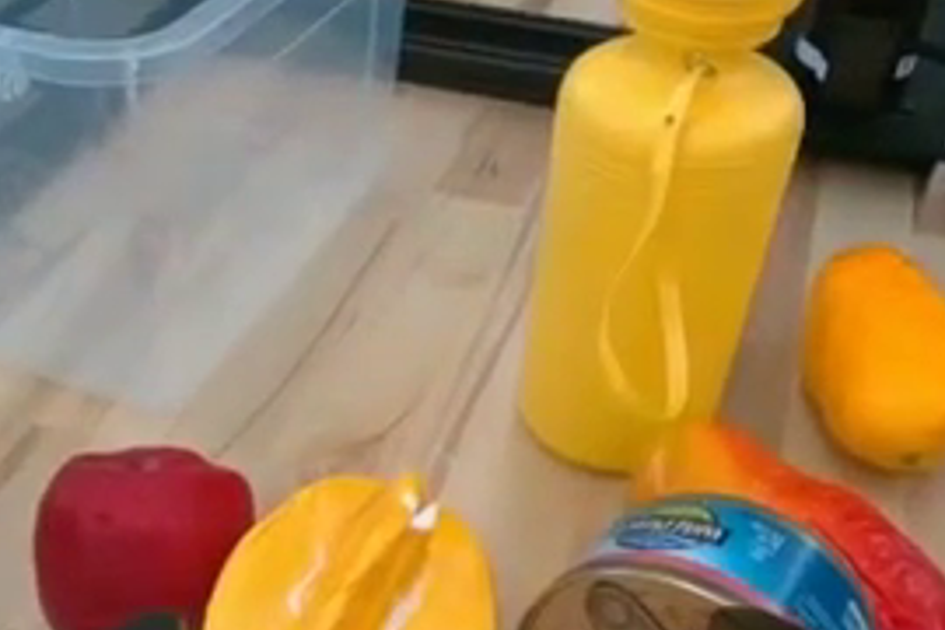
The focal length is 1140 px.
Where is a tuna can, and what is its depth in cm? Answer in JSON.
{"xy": [701, 554], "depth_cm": 27.0}
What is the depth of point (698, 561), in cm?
26.8
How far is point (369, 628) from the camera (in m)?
0.29
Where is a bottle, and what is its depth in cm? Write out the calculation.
Pixel: (680, 106)
Opposite edges: (559, 122), (787, 179)
Apparent size = √((787 - 559)² + (179 - 122)²) = 235 px
Actual size ≈ 6.9 cm
Distance = focal length · actual size / apparent size = 1140 · 6.9 / 235 = 33.5 cm
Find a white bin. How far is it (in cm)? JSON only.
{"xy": [33, 183], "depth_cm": 36.6}
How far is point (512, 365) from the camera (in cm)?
45.3
